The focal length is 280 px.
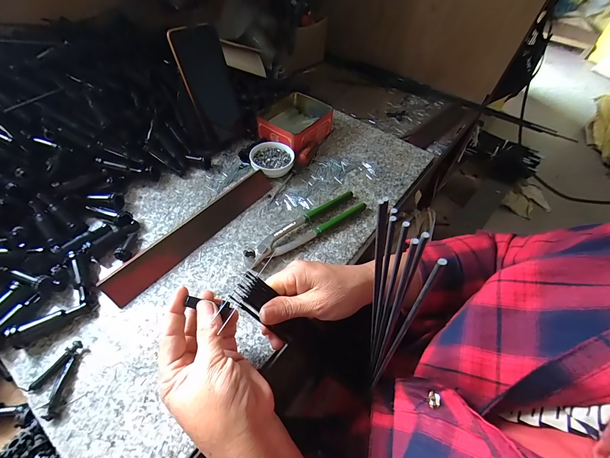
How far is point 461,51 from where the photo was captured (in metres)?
0.78

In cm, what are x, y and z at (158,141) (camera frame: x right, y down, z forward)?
(-24.0, -14.4, 45.8)

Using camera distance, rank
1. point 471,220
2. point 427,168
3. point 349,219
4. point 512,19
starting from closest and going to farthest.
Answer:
point 349,219 < point 427,168 < point 512,19 < point 471,220

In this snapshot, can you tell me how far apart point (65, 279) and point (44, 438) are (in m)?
0.16

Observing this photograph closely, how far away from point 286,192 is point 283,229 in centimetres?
8.7

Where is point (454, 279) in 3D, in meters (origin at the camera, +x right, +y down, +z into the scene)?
(0.171, 0.057, 0.319)

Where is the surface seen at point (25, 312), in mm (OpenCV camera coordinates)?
(-307, 92, 306)

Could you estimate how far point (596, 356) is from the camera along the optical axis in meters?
0.15

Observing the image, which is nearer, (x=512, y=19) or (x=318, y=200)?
(x=318, y=200)

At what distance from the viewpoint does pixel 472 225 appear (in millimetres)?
1363

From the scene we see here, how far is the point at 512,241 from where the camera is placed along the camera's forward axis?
32.1 cm

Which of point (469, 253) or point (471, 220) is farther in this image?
point (471, 220)

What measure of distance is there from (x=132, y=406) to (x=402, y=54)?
975 mm

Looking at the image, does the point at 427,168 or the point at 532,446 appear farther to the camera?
the point at 427,168

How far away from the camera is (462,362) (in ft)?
0.73

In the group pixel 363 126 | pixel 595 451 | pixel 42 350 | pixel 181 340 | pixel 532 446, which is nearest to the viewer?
pixel 595 451

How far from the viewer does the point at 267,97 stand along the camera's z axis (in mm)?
554

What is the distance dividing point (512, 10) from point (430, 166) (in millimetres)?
456

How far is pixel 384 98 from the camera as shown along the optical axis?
0.76 m

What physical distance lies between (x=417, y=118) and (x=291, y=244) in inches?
19.87

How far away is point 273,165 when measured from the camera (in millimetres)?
473

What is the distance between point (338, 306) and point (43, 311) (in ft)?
1.08

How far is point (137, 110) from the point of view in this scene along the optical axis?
0.46 metres
